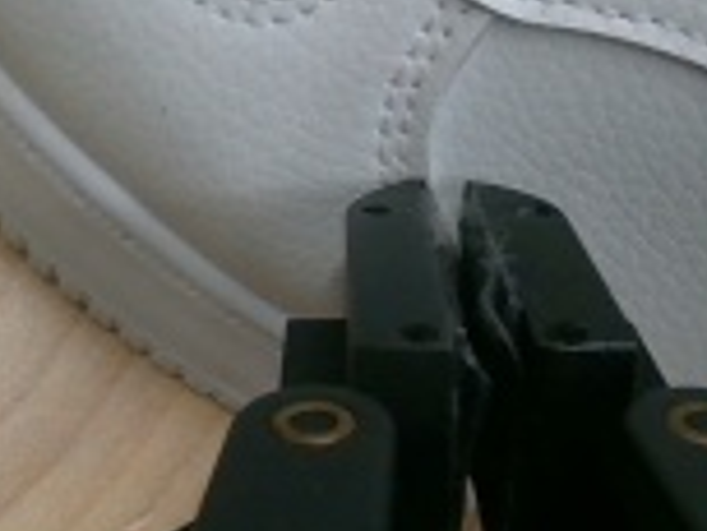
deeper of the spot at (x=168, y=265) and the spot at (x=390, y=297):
The spot at (x=168, y=265).
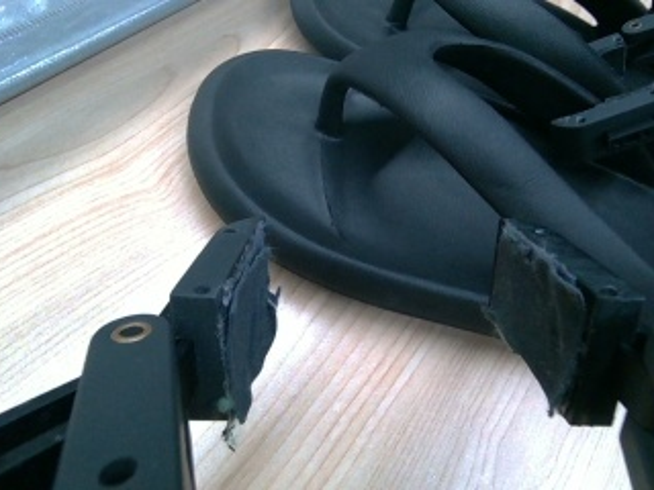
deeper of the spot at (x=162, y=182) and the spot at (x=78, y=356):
The spot at (x=162, y=182).
